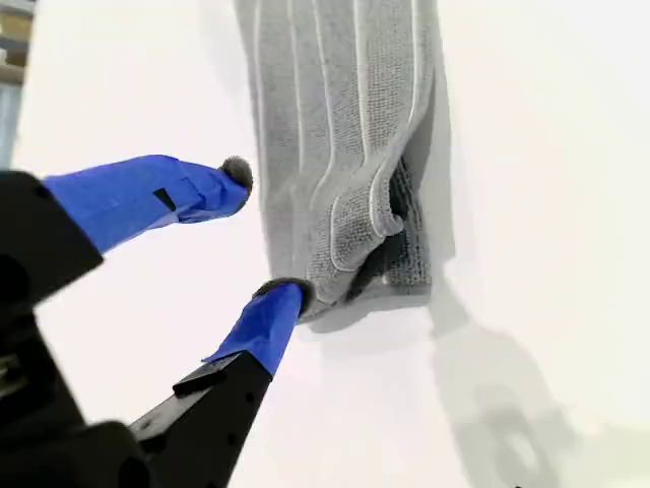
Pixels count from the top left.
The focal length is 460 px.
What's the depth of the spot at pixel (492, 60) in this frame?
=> It's roughly 18.5 cm from the lens.
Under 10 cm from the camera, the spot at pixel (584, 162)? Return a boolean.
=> false
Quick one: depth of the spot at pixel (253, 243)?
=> Its depth is about 29.9 cm.
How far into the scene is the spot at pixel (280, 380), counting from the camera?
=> The camera is 30.1 cm from the spot at pixel (280, 380).
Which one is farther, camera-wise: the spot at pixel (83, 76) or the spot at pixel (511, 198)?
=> The spot at pixel (83, 76) is farther.
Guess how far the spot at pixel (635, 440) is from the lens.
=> Close to 16.2 cm.
